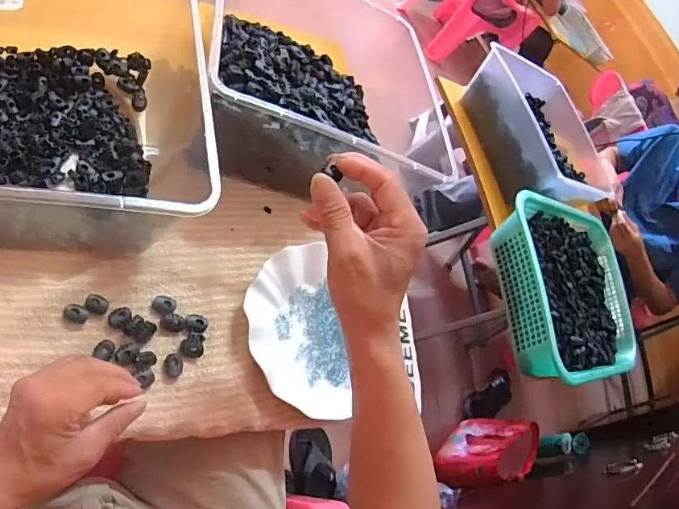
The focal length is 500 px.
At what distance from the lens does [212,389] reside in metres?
0.43

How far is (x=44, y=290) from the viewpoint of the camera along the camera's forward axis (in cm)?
37.4

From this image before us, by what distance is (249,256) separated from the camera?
1.701 feet

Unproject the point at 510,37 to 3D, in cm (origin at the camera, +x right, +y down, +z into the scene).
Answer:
(80.0, -88.8, 188.9)

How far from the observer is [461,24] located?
1948 mm

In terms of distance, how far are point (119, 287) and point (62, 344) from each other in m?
0.08

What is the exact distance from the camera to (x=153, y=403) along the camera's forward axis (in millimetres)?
401

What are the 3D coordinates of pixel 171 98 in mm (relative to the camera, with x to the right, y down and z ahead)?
(-177, -175, 509)

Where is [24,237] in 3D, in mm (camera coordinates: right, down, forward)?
(-263, -17, 357)

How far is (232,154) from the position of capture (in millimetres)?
584

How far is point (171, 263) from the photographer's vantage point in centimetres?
45.9

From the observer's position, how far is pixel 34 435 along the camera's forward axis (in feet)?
0.85

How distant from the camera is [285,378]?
474mm
